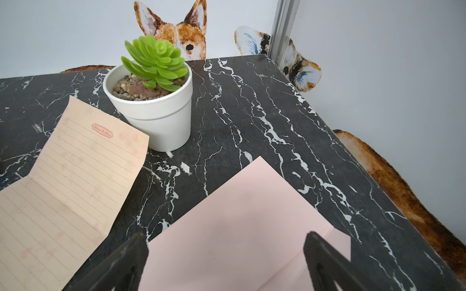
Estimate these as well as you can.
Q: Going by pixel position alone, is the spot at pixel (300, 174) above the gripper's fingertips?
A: yes
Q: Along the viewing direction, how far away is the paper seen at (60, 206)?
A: 0.174 m
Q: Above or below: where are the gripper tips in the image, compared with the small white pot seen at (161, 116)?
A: below
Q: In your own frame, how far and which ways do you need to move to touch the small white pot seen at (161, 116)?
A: left by 0.069 m, up by 0.039 m and forward by 0.101 m
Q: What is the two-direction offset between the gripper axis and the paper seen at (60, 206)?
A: left by 0.178 m and down by 0.043 m
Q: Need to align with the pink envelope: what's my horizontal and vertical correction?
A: right by 0.005 m and down by 0.065 m
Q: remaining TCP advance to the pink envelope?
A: 0.041 m
